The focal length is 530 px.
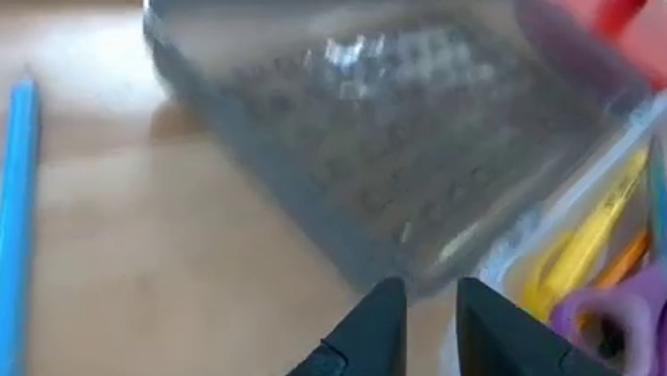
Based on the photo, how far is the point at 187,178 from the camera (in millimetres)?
175

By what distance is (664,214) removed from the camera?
20.0 centimetres

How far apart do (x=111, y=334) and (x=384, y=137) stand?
0.119m

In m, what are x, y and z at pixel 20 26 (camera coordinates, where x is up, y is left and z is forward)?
(0.056, 0.108, 0.198)

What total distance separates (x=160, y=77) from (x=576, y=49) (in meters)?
0.220

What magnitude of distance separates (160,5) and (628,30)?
0.908 feet

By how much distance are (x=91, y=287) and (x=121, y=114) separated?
6.6cm

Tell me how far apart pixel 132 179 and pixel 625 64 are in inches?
9.69

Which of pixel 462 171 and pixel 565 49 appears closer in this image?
pixel 462 171

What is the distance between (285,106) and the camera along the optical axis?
0.664 feet

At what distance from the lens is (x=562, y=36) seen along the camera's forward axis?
0.956 ft

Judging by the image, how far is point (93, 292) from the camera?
14.2 centimetres

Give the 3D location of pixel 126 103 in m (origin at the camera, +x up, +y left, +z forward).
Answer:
(0.029, 0.070, 0.189)

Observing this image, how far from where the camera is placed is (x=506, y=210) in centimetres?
20.4

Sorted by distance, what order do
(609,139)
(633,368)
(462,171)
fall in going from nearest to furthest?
(633,368) < (462,171) < (609,139)

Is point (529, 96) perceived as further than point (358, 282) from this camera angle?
Yes

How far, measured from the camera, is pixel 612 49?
271 mm

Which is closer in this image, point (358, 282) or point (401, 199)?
point (358, 282)

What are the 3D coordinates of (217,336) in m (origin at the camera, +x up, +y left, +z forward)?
(-0.040, 0.031, 0.143)

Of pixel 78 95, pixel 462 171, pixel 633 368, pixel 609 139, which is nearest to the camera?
pixel 633 368

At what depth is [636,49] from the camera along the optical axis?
11.66 inches

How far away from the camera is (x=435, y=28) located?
27.5 cm

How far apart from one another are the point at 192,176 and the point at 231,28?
0.202 feet
